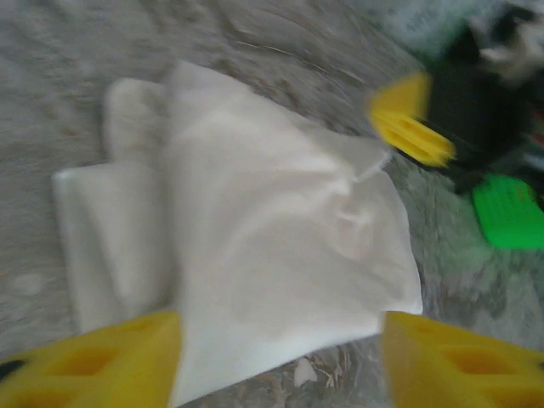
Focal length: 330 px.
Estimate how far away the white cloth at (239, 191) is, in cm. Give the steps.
Actual span ≈ 18.1 cm
Endpoints: (196, 66), (296, 357)
Span in the image = sqrt((296 - 196)^2 + (357 - 66)^2) = 308 px
Depth = focal length * actual span / span in the image = 330 * 18.1 / 308 = 19.4 cm
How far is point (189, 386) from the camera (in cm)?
16.0
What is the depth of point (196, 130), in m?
0.189
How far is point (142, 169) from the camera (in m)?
0.192
